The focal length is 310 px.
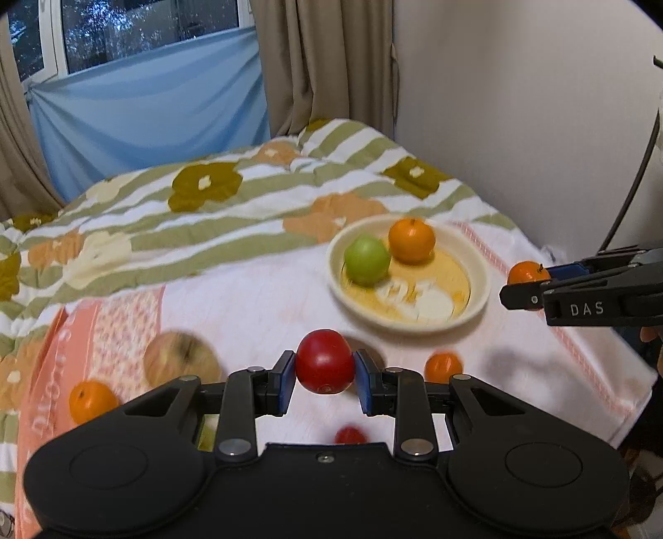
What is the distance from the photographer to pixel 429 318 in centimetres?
32.7

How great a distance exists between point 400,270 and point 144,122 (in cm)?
140.2

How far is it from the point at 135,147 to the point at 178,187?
1.927 feet

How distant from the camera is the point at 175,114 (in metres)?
1.149

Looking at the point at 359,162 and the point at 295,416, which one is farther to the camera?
the point at 359,162

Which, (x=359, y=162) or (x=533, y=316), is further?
(x=359, y=162)

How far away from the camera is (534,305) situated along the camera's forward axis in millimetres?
166

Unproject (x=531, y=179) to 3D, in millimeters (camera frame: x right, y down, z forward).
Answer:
(678, -362, 818)

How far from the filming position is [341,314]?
0.342 metres

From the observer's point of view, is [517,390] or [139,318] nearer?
[517,390]

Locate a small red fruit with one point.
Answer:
(350,435)

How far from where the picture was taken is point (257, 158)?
3.516 ft

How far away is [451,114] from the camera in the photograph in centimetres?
103.0

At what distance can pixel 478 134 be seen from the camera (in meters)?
0.955

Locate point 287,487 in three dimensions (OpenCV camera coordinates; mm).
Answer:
(-8, 38, 51)

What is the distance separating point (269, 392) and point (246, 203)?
80.8 cm

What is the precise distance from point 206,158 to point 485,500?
1355 millimetres

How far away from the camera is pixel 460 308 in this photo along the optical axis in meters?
0.334
